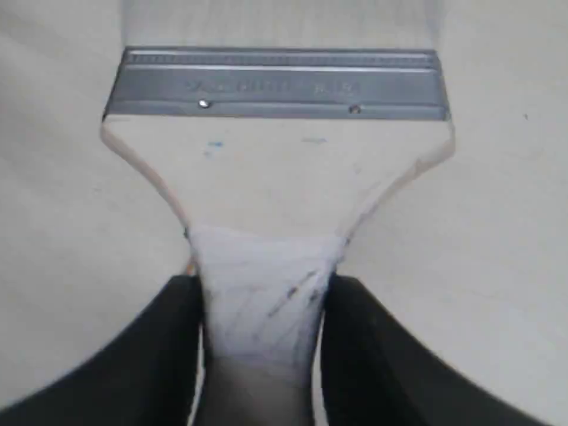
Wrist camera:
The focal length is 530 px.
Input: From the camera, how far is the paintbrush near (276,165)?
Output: I'd estimate 11.9 centimetres.
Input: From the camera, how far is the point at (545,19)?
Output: I'd estimate 30.5 centimetres.
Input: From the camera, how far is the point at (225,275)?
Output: I'd estimate 10.8 centimetres.
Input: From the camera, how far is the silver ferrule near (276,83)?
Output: I'd estimate 12.8 centimetres.
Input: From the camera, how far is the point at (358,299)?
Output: I'd estimate 10.1 centimetres.
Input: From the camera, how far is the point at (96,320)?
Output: I'd estimate 27.1 centimetres.
